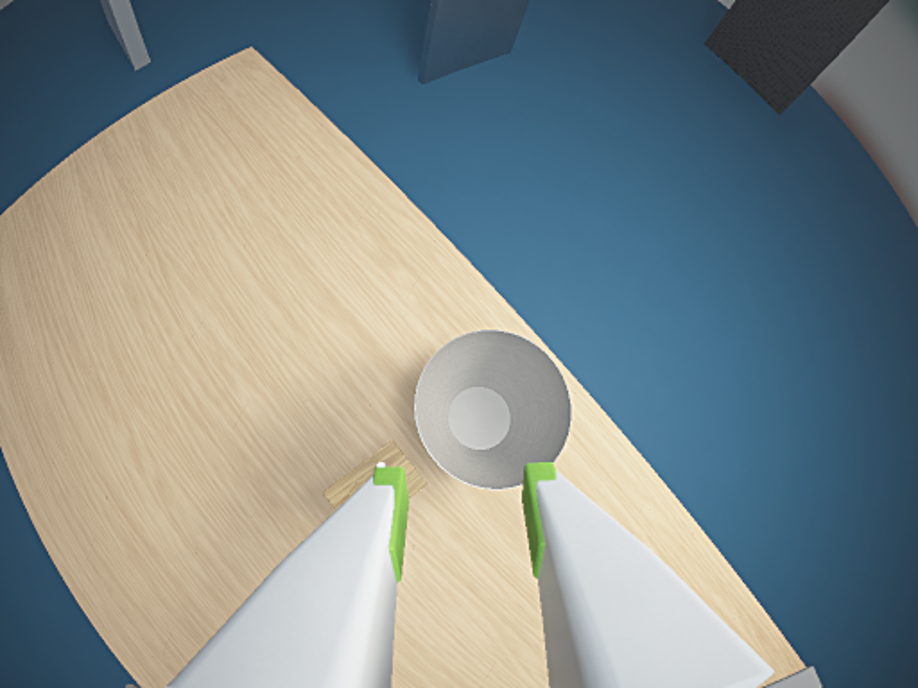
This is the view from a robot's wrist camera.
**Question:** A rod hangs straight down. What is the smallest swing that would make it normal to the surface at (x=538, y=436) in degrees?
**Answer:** 58

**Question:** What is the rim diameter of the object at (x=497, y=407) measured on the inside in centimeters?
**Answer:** 14

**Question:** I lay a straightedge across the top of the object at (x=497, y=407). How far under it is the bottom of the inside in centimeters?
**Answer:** 6

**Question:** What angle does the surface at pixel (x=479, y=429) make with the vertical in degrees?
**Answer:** 90

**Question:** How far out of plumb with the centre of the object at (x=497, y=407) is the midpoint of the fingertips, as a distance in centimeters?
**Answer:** 10

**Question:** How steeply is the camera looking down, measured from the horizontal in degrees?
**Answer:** 69

